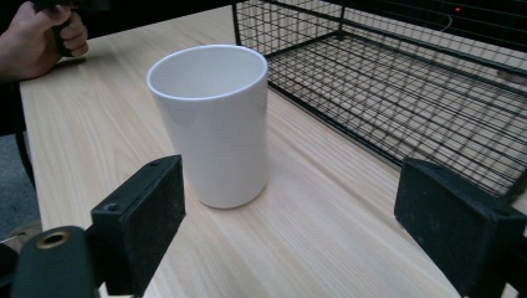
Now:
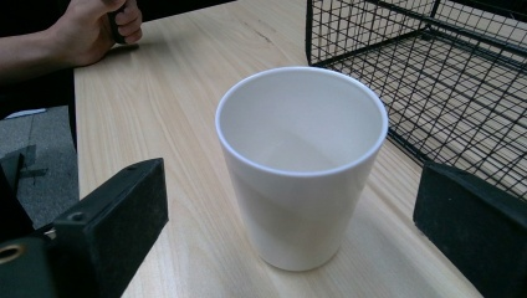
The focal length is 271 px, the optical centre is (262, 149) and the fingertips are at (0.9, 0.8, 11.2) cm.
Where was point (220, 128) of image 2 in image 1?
[155, 90]
